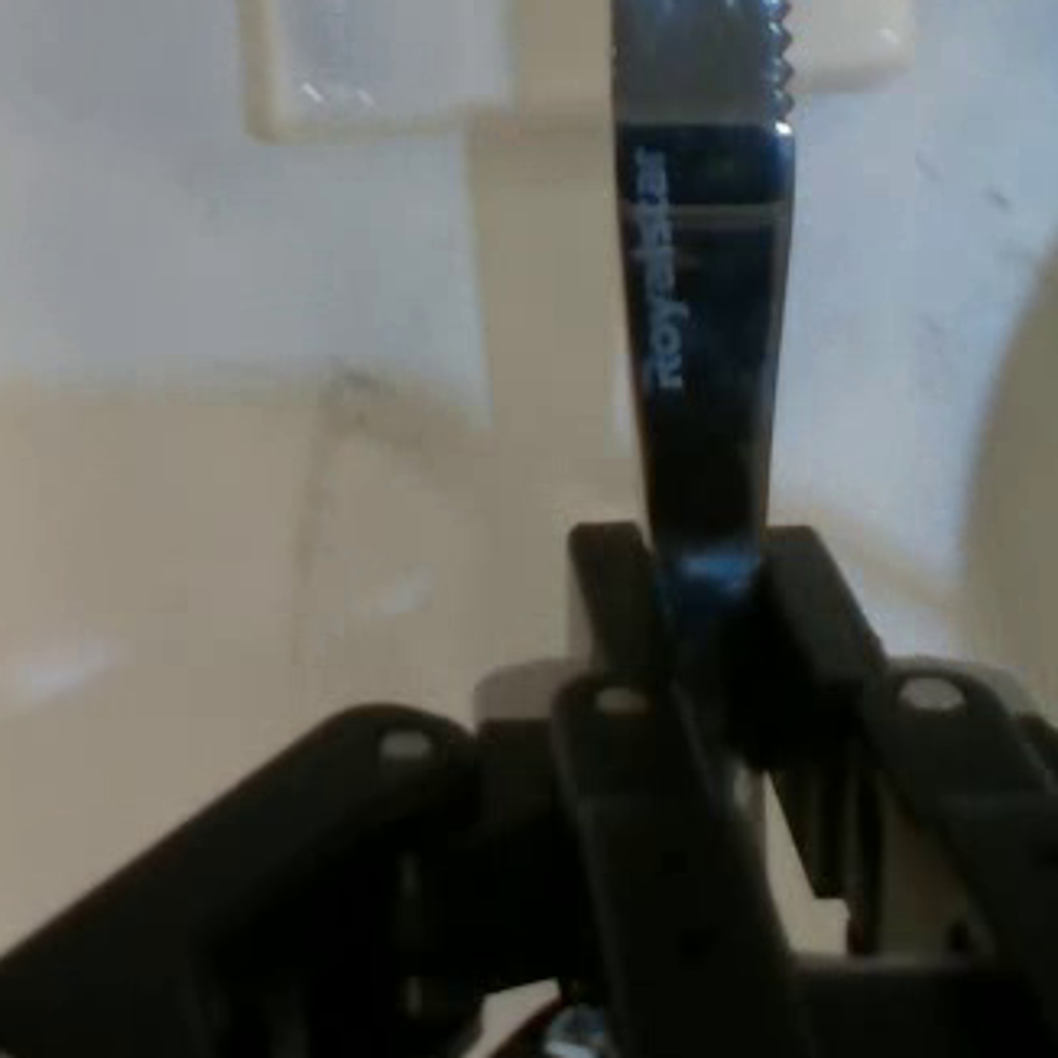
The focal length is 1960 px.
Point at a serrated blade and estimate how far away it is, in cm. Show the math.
Location: (702, 105)
Opposite edges: (616, 81), (788, 73)
Size in pixels = √((788 - 616)² + (81 - 73)²) = 172 px
Actual size ≈ 1.4 cm
Distance = focal length · actual size / size in pixels = 1960 · 1.4 / 172 = 16.0 cm
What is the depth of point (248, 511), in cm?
24.3
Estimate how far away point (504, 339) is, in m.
0.241
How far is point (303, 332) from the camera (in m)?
0.243
